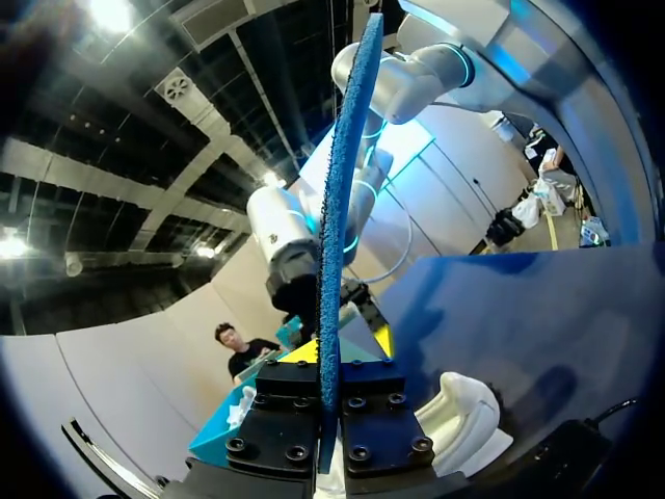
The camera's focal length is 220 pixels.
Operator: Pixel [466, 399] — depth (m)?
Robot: 0.13 m
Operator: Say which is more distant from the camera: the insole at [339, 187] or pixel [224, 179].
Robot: pixel [224, 179]
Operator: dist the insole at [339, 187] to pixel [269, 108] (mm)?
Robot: 4860 mm
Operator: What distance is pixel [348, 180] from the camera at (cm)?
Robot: 6 cm
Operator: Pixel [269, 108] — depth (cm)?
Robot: 368 cm
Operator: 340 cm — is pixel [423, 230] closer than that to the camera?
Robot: yes
